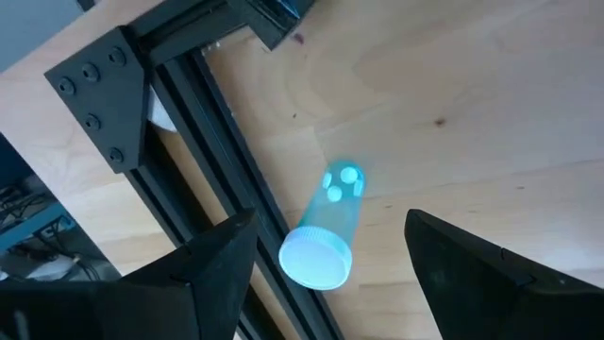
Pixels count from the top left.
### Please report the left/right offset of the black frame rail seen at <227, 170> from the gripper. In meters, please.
Maybe 0.050 m to the left.

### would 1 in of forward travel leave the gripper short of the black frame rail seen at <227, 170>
yes

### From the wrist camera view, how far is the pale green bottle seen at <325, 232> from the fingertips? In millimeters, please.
The pale green bottle seen at <325, 232> is 3 mm away.

